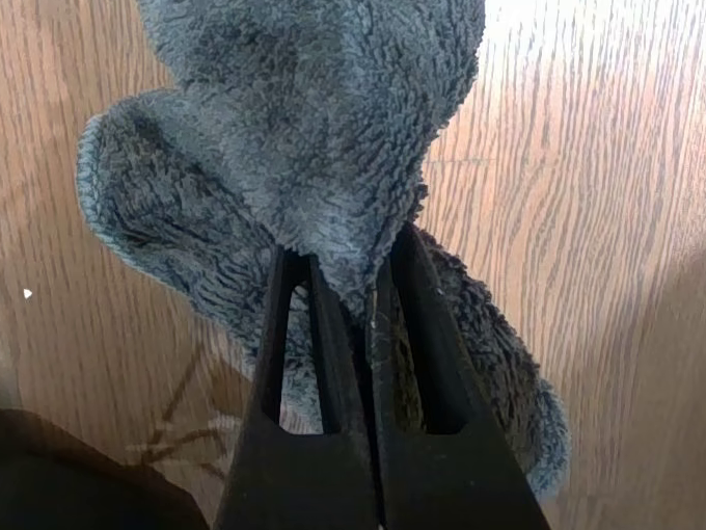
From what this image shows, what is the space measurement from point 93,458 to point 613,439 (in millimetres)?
440

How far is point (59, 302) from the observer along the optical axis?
1.607ft

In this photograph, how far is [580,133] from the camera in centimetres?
47.0

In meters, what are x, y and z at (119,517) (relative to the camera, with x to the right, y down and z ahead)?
(-0.179, 0.191, 0.500)

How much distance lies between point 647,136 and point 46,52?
40.8 centimetres

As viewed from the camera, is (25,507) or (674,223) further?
(674,223)

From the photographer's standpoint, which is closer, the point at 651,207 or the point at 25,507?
the point at 25,507

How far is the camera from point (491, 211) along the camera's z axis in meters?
0.489

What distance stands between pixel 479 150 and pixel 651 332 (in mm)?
211

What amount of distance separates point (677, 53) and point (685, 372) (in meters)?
0.257

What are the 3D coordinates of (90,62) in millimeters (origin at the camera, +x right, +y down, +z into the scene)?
(-172, -133, 418)

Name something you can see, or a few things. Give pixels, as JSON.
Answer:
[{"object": "cloth", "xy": [299, 60]}]

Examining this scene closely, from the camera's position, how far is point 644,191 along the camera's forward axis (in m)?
0.492

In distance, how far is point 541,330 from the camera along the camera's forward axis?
0.537m

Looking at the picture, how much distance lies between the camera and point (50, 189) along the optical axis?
17.82 inches

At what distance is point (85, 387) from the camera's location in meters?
0.523

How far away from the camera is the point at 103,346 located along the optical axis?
1.669ft
